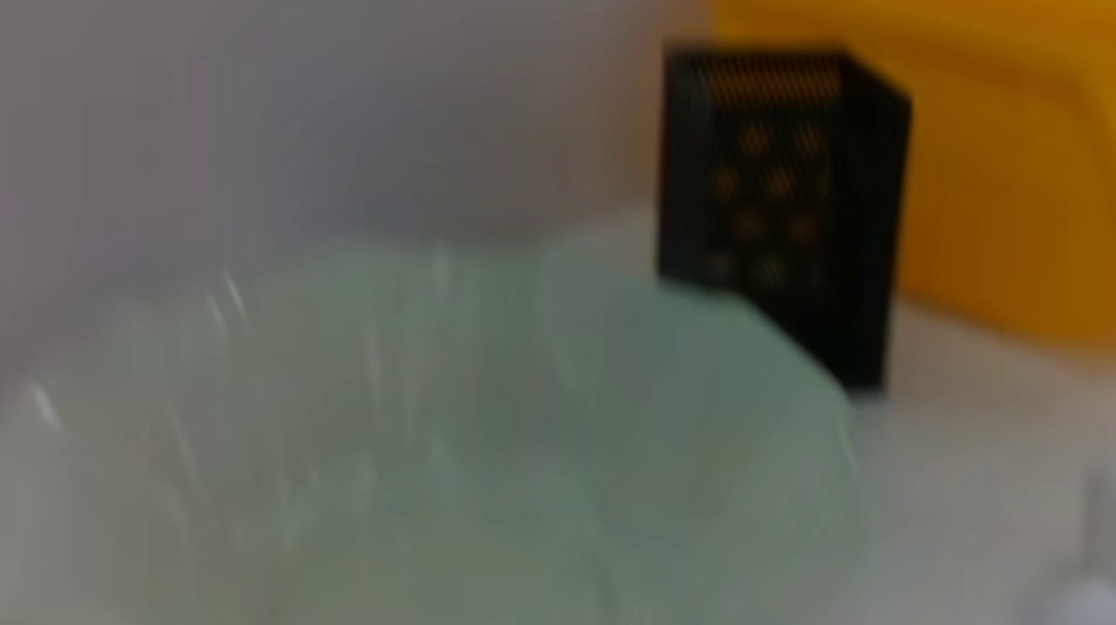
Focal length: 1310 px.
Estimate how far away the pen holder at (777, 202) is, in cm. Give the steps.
True size ≈ 8.9 cm
Edge pixels: (658, 205), (898, 224)
Size in pixels = √((898 - 658)² + (224 - 205)²) = 241 px
Distance from the camera = focal length × true size / size in pixels = 1310 × 8.9 / 241 = 48.4 cm
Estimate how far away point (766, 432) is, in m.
0.36
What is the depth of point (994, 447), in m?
0.45
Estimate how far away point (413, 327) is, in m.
0.41
